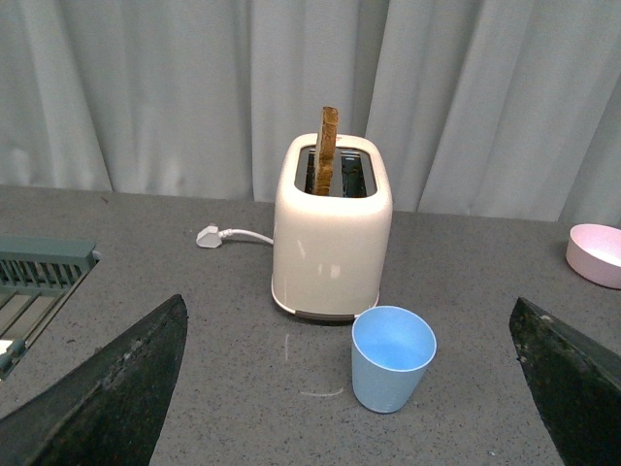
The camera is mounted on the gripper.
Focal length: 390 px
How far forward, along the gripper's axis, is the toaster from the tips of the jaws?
270 mm
